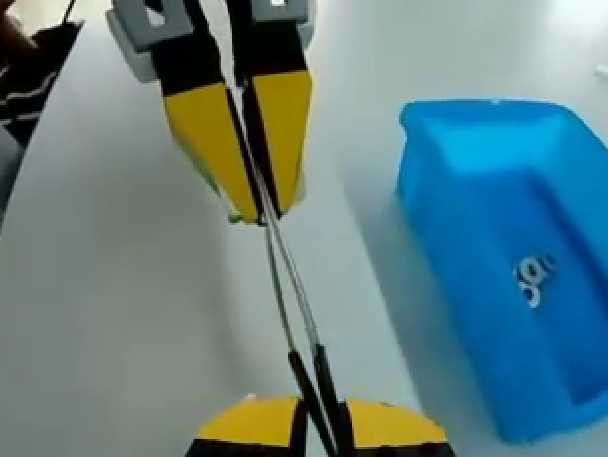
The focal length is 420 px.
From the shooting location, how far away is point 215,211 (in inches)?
8.61

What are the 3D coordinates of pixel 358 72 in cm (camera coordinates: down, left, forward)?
(-12.6, -4.3, 32.1)

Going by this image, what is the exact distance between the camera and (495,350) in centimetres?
14.8

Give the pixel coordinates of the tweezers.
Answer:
[299,289]

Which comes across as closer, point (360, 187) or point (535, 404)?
point (535, 404)

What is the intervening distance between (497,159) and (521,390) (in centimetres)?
15.2

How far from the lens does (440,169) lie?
175 millimetres

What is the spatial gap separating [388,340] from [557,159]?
6.39 inches

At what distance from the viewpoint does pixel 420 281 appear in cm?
19.6

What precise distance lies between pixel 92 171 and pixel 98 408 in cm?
14.6

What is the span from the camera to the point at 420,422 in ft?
0.300

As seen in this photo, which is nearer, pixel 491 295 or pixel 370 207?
pixel 491 295

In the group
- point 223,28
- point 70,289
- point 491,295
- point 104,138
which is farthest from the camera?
point 223,28

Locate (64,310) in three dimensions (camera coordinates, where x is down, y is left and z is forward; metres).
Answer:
(0.040, 0.114, 0.174)

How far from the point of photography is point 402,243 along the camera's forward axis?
211 millimetres

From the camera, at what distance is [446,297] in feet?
0.621

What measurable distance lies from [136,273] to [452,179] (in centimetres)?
15.1

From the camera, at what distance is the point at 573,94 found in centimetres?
33.7
